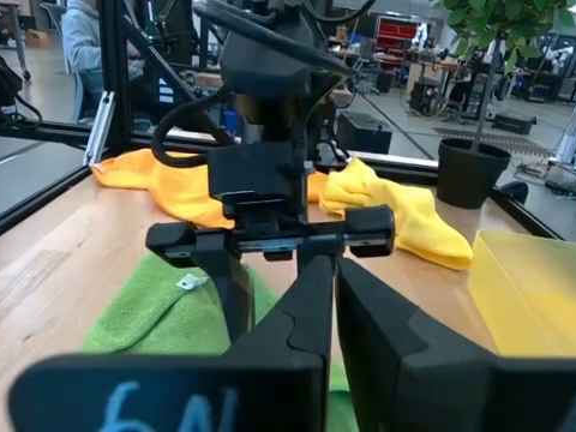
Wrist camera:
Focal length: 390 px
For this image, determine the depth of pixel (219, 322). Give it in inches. 14 inches
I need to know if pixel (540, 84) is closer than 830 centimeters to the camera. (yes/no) yes
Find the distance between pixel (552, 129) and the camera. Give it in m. 4.60 meters
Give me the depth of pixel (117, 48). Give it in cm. 68 centimeters
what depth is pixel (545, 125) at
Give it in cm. 469 centimeters
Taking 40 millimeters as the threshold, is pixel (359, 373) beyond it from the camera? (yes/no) yes
